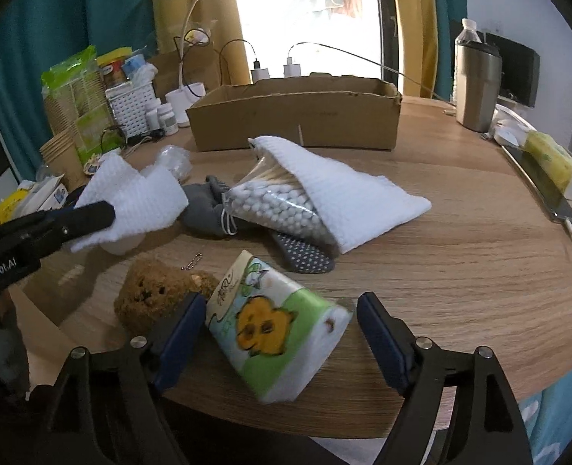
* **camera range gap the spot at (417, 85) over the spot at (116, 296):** 24.2 inches
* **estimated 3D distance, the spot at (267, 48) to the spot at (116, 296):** 82.4 inches
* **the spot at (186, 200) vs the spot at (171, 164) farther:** The spot at (171, 164)
